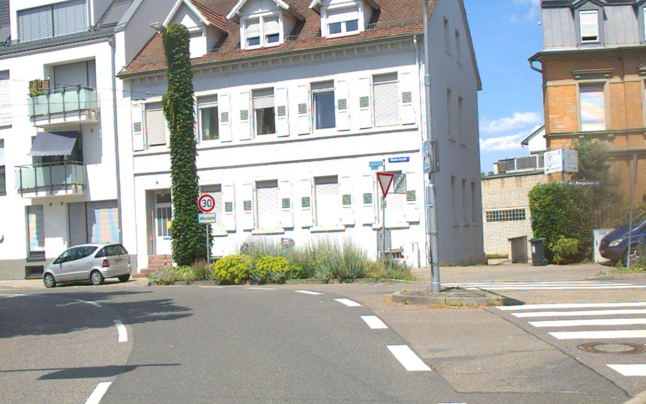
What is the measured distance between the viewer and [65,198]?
34.0m

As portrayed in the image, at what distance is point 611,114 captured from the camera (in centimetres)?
3099

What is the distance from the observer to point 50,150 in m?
32.8

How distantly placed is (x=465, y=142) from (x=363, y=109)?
830 cm

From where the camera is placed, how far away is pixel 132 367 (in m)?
8.24

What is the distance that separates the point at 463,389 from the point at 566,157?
2234cm

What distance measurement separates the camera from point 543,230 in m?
27.1

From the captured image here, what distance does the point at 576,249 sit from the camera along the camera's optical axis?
2658cm

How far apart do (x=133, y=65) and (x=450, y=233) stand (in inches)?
611

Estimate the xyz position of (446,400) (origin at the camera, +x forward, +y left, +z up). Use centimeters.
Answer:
(644, -106, -162)

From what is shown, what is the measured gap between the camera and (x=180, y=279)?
82.8ft

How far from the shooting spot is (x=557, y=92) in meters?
31.0

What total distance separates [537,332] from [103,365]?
17.7 feet

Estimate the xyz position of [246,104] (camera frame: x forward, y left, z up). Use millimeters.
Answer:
(31076, 3160, 3850)

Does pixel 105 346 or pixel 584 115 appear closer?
pixel 105 346

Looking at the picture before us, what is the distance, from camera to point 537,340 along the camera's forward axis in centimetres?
909

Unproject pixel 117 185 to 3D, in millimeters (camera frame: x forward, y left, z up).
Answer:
(33025, 9102, 681)

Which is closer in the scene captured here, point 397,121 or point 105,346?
point 105,346

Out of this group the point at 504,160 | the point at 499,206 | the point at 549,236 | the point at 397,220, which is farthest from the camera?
the point at 504,160

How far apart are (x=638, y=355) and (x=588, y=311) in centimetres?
337

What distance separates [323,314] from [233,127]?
19.7 metres

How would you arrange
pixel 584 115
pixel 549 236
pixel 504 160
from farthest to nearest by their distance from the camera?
pixel 504 160, pixel 584 115, pixel 549 236

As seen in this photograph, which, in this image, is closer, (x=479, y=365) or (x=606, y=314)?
(x=479, y=365)
